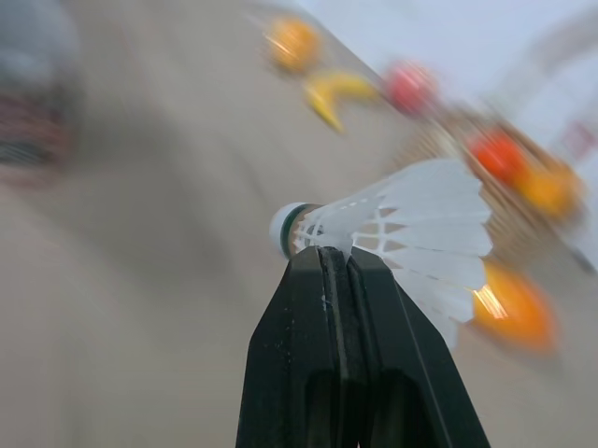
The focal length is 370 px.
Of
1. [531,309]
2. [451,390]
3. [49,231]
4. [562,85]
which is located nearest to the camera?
[451,390]

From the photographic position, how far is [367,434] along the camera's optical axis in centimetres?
6.1

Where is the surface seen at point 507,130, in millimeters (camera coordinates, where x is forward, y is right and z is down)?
(404, 231, -105)

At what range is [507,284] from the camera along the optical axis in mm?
338

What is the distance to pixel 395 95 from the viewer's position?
25.04 inches

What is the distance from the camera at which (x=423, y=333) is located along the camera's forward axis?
64 mm

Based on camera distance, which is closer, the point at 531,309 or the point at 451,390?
the point at 451,390

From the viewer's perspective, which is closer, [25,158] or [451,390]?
[451,390]

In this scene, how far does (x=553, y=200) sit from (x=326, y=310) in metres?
0.411

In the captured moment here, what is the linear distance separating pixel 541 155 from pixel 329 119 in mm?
265

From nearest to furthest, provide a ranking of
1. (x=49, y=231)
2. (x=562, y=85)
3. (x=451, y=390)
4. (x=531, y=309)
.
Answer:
1. (x=451, y=390)
2. (x=49, y=231)
3. (x=531, y=309)
4. (x=562, y=85)

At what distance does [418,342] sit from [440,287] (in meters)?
0.069

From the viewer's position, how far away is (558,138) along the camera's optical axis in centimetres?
50.8

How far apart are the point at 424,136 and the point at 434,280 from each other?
1.181 feet

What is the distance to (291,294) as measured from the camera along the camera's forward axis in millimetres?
69

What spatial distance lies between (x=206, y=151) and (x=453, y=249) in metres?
0.299

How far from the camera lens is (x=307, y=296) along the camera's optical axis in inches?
2.67

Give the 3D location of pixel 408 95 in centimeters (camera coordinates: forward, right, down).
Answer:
(63.3, 18.9, -22.4)

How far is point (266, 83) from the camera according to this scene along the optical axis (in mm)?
532

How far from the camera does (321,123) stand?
515 mm

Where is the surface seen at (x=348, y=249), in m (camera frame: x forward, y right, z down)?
(0.087, 0.012, 0.006)

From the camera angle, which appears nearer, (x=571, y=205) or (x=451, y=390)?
(x=451, y=390)

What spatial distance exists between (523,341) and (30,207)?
0.415 m
